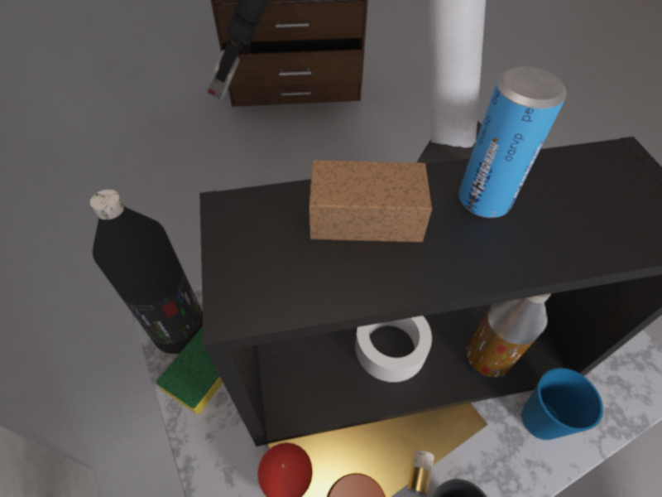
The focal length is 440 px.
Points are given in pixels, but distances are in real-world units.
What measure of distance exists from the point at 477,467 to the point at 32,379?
4.275 feet

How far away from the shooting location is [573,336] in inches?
25.69

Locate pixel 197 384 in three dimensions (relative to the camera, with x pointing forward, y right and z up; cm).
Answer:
(64.3, -19.4, -19.7)

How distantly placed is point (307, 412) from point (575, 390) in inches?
14.68

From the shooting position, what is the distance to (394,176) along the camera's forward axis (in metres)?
0.404

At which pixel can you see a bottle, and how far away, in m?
(505, 335), 0.563 m

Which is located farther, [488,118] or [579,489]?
[579,489]

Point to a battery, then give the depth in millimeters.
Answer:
(420, 473), 584 millimeters

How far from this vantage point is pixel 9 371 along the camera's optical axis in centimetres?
133.5

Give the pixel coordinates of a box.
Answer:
(369, 200)

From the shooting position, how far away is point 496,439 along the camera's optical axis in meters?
0.635

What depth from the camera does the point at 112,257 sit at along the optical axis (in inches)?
20.16

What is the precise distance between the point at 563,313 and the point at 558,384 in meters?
0.108

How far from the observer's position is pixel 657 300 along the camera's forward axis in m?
0.496

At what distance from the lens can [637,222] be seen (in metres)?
0.437

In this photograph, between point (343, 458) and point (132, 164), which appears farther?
point (132, 164)

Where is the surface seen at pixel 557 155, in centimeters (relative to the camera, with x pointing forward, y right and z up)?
(49.5, 25.2, 10.4)

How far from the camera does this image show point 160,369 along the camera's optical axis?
0.692 meters

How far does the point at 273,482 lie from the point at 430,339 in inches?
11.35

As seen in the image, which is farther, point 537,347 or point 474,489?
point 537,347
